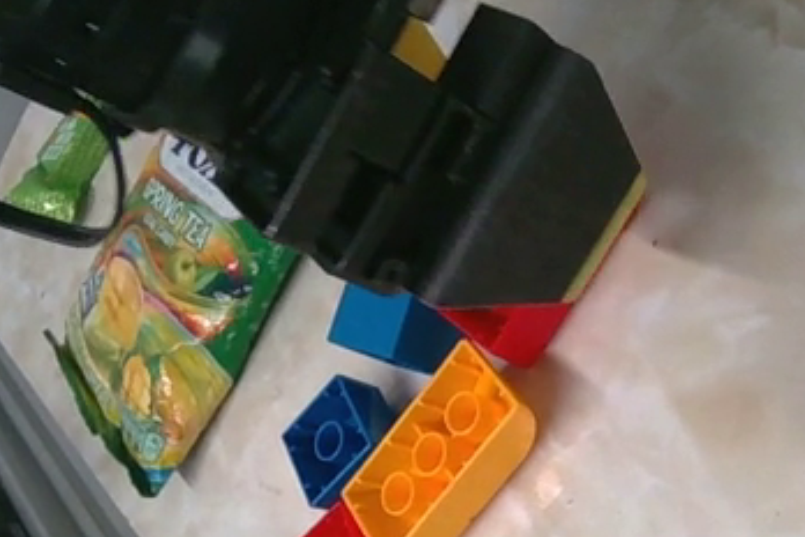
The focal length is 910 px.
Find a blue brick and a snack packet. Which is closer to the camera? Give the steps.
Blue brick: pixel (345, 420), depth ≈ 29.9 cm
Snack packet: pixel (176, 297), depth ≈ 36.0 cm
Compare the depths: 29.9 < 36.0
Closer to the camera: blue brick
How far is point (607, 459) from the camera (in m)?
0.254
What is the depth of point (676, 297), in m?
0.253
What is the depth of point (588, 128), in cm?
19.0
